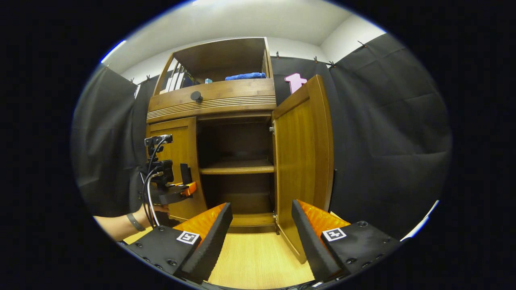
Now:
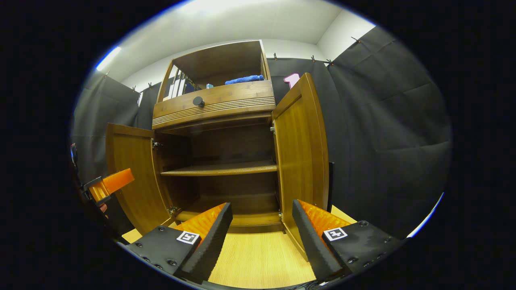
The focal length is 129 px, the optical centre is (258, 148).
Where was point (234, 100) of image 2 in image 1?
[234, 97]
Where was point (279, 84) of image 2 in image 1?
[279, 83]
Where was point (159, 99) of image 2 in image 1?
[155, 92]
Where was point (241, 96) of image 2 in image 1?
[241, 93]
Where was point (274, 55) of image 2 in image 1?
[276, 54]
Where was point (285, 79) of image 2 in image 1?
[286, 78]
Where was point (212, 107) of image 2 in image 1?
[210, 103]
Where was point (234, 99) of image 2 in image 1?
[233, 96]
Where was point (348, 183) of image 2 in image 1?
[342, 185]
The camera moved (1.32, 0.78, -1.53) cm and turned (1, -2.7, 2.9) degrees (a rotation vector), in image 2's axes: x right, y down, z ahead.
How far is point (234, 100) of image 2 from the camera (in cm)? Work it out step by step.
Same point in image 1: (234, 97)
Lens distortion: too large to triangulate
Depth ≈ 48.2 cm
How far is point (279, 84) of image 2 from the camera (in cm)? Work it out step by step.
Same point in image 1: (279, 83)
Lens distortion: too large to triangulate
Depth ≈ 108.5 cm
